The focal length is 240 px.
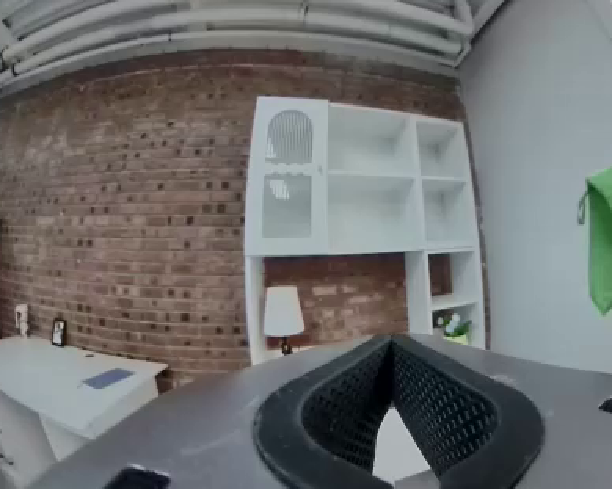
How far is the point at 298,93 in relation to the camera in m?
1.26

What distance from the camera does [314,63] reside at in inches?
50.42

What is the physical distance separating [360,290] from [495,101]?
139.9 centimetres

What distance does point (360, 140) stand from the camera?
1.17 metres

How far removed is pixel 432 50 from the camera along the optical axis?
111.6 centimetres

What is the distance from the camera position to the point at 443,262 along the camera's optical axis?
120.7cm

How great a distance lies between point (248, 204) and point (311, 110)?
0.47 metres

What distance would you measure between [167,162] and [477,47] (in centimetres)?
208.7

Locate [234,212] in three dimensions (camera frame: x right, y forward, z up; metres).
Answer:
(-0.361, 1.231, 0.155)

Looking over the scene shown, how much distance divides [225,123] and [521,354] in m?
2.09

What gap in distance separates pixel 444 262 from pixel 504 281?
37.8 cm

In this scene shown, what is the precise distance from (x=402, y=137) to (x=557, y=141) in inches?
30.40

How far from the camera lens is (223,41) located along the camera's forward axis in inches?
48.68

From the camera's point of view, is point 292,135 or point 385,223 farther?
point 385,223

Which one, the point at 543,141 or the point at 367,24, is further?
the point at 367,24

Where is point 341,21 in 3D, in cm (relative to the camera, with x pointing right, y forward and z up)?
(10.1, 99.1, 122.5)

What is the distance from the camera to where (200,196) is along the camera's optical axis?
1.24 m

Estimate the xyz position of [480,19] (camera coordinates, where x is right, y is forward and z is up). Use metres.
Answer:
(0.990, 0.828, 1.450)

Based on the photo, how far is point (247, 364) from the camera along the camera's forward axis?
1.19 meters

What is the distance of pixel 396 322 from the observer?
1192 millimetres

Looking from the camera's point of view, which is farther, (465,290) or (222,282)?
(222,282)
